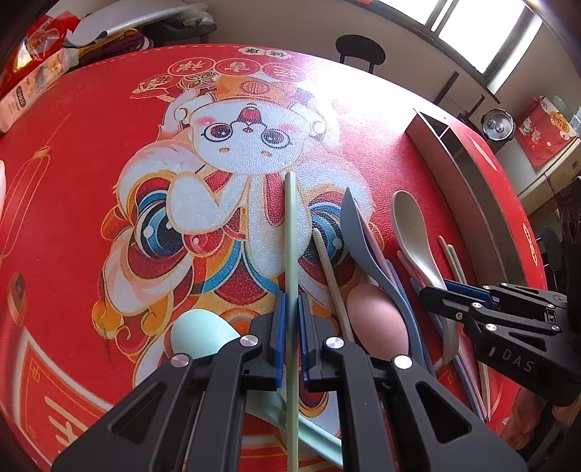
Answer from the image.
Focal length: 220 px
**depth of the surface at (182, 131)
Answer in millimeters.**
170

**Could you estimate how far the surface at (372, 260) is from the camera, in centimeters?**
13.0

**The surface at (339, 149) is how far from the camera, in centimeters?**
20.3

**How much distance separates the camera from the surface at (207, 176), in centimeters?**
15.5

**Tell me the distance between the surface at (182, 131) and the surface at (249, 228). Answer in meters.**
0.120

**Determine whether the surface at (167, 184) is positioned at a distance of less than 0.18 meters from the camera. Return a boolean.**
true

